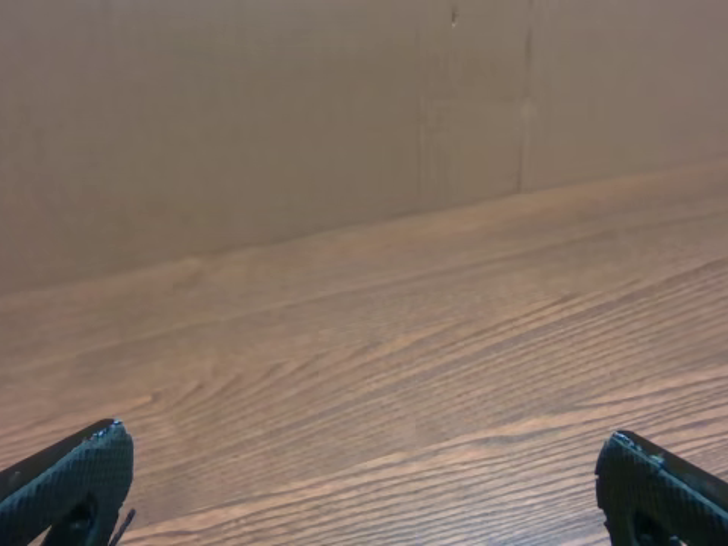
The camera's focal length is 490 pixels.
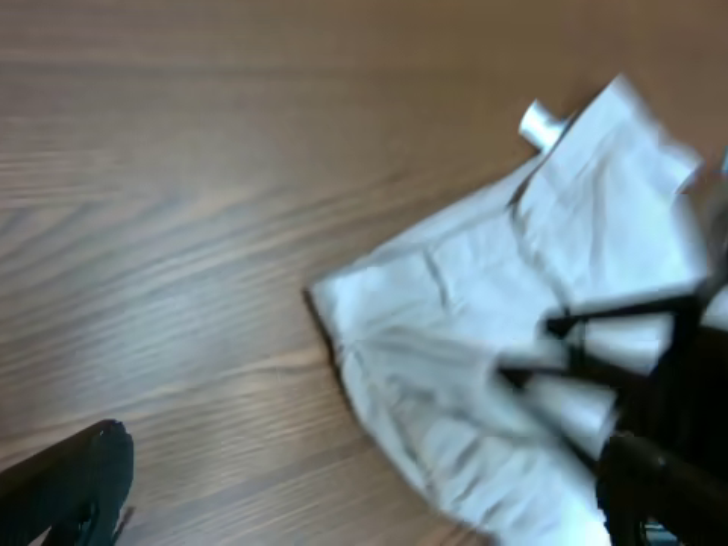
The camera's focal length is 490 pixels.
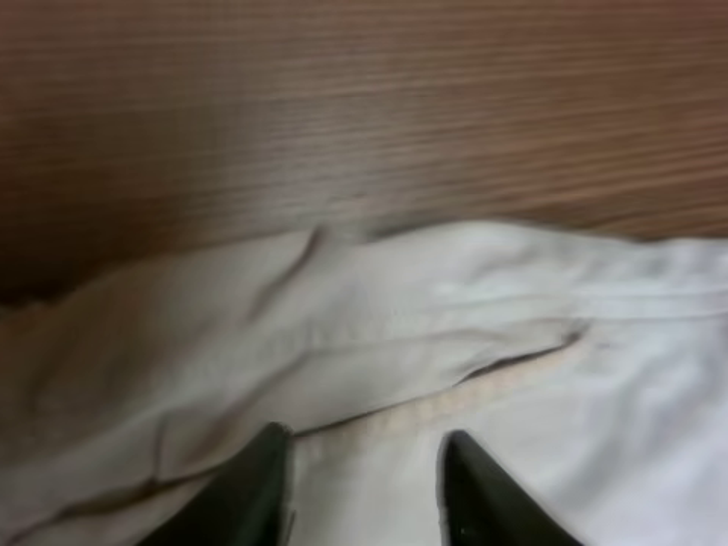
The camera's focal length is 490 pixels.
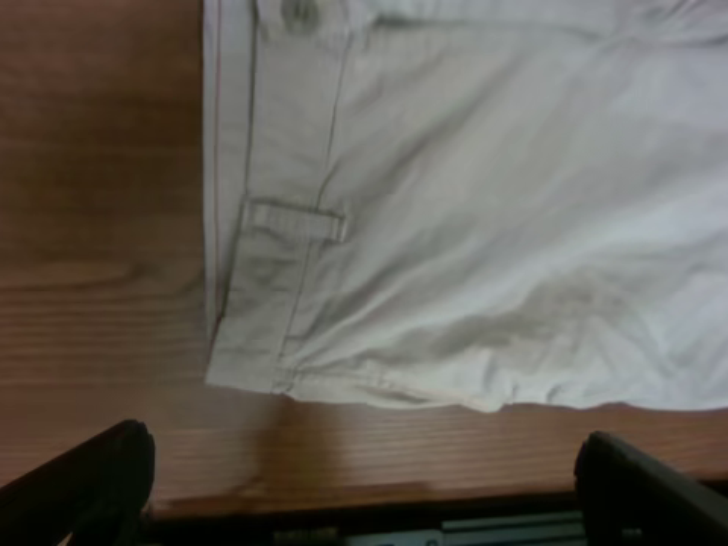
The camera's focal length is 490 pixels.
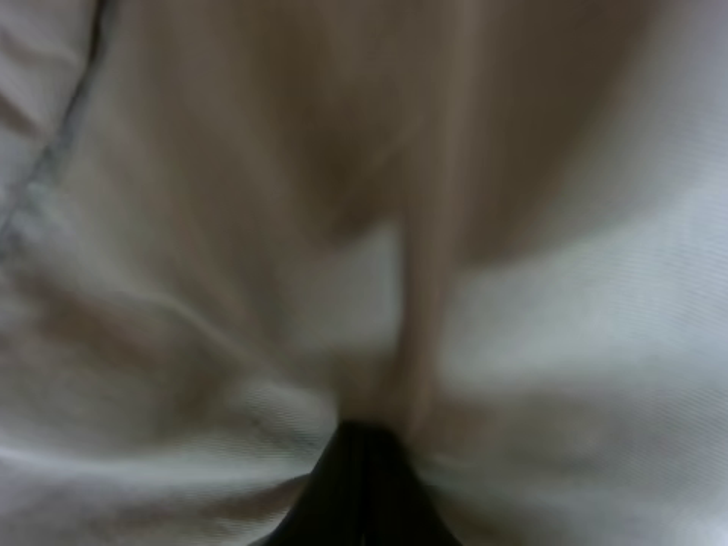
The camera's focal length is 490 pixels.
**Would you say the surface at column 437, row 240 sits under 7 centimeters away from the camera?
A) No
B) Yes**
A)

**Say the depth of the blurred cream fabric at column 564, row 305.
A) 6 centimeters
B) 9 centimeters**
B)

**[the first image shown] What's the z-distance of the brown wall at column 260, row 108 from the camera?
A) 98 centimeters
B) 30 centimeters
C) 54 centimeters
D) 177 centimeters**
C)

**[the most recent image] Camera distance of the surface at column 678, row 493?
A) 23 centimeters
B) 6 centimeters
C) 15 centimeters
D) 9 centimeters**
D)

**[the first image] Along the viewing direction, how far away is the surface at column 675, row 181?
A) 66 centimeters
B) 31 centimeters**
A)

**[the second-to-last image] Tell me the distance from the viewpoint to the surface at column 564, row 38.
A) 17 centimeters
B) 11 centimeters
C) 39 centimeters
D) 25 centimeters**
D)

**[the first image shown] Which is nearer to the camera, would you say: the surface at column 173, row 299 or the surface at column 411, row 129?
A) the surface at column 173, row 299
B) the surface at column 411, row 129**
A)

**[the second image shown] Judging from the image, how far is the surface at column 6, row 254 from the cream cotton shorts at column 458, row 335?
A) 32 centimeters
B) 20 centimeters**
A)

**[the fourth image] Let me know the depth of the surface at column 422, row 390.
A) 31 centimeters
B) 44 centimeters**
A)

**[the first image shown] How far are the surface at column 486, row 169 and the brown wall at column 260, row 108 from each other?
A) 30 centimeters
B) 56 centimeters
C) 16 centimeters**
A)

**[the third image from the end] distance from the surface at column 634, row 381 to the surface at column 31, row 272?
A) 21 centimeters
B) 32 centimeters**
A)

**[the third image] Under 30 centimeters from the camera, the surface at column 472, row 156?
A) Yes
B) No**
A)

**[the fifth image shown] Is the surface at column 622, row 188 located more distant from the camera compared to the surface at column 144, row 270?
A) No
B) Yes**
A)

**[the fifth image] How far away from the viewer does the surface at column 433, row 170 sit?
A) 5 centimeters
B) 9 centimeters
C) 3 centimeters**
B)

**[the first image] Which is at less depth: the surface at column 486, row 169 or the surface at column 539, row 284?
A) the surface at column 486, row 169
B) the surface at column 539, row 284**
B)

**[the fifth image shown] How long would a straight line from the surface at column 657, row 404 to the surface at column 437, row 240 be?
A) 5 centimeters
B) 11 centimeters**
A)

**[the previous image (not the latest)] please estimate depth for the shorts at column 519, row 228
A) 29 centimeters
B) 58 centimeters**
A)

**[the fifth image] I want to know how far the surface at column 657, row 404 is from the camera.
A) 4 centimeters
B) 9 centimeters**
B)

